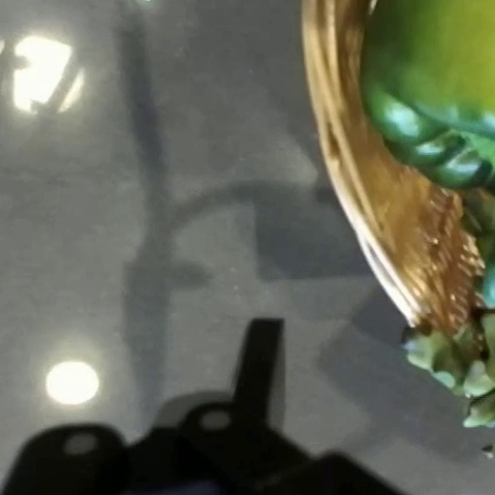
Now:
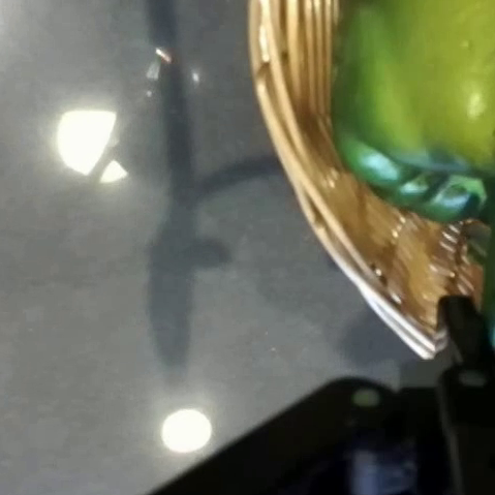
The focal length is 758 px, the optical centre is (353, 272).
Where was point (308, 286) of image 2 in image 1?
[284, 230]
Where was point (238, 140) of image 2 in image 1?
[248, 67]
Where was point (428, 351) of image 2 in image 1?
[408, 305]
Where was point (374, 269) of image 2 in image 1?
[375, 213]
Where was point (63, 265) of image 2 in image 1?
[41, 156]
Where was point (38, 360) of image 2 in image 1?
out of view
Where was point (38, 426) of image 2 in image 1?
out of view
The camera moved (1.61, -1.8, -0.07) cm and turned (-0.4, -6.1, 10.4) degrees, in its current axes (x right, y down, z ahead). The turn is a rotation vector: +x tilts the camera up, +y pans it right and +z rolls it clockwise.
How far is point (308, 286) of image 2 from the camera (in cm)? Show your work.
Match in image 1: (284, 230)
Lens distortion: small
Corrected for the turn = (284, 230) rotated by (0.4, 6.1, -10.4) degrees = (358, 231)
Parallax in y = 231 - 286 = -55 px
Pixels from centre = 231 - 272 = -41 px
Depth = (focal length · move down - pixels from centre · move ahead) / parallax = (758 · (-1.8) - (-41) · (-0.07)) / (-55) = (-1364.4 - 2.87) / (-55) = -1367.27 / (-55) = 24.9 cm
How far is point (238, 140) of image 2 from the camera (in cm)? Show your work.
Match in image 1: (248, 67)
Lens distortion: small
Corrected for the turn = (248, 67) rotated by (0.4, 6.1, -10.4) degrees = (294, 79)
Parallax in y = 79 - 140 = -61 px
Pixels from centre = 79 - 272 = -193 px
Depth = (focal length · move down - pixels from centre · move ahead) / parallax = (758 · (-1.8) - (-193) · (-0.07)) / (-61) = (-1364.4 - 13.51) / (-61) = -1377.91 / (-61) = 22.6 cm
